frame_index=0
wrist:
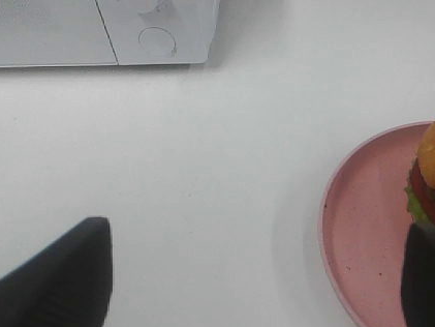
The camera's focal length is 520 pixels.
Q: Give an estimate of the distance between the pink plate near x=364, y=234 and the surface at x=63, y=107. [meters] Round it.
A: 0.31
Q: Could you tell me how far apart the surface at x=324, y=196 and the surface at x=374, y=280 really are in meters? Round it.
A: 0.07
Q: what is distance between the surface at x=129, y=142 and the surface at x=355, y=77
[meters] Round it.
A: 0.22
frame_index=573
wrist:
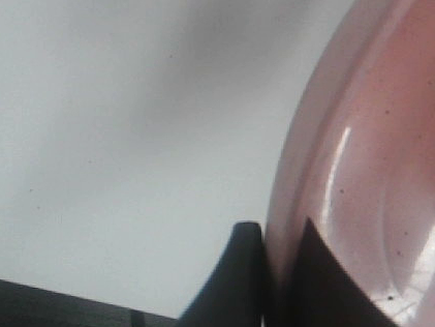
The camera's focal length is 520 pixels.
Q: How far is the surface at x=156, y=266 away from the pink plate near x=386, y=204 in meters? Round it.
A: 0.13
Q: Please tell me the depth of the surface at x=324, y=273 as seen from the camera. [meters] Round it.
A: 0.09
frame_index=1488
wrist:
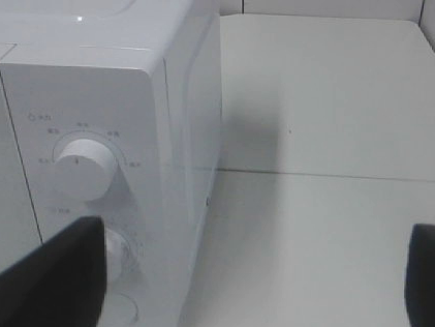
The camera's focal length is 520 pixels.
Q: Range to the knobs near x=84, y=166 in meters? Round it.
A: 0.33
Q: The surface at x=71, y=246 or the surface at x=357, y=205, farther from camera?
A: surface at x=357, y=205
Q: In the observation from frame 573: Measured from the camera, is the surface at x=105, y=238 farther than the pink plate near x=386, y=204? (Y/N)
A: Y
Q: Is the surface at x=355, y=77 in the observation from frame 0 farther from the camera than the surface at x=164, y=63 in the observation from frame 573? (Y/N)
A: Y
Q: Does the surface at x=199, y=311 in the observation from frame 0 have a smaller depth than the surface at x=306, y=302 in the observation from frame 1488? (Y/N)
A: Y
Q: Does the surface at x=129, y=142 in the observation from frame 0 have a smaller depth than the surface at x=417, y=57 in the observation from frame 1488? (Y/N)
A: Y
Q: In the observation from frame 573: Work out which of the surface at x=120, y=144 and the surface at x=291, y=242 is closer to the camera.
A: surface at x=291, y=242
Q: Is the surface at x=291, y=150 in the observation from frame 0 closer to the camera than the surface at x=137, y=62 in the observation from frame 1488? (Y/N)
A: N
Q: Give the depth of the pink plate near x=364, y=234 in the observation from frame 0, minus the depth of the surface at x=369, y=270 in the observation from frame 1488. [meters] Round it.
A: -0.11
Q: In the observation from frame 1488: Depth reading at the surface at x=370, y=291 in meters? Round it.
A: 0.47
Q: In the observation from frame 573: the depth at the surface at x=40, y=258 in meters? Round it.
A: 0.22
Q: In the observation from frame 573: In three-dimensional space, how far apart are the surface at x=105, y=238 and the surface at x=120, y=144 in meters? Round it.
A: 0.04
